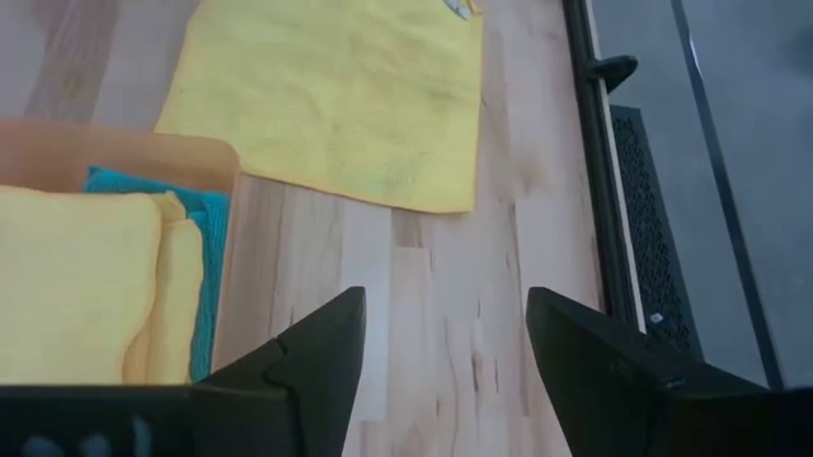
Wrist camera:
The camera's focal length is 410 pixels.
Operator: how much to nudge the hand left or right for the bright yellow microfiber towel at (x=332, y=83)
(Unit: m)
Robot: Left: 0.088 metres.
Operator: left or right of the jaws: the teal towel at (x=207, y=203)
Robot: Left.
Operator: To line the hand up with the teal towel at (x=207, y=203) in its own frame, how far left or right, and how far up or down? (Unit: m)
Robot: Left: 0.162 metres / down: 0.034 metres.
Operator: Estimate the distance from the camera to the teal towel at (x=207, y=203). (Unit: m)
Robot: 0.308 metres.
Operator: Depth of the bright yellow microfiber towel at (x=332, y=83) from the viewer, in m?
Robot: 0.412 metres.
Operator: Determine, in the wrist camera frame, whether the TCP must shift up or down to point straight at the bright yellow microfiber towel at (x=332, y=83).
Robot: Up.
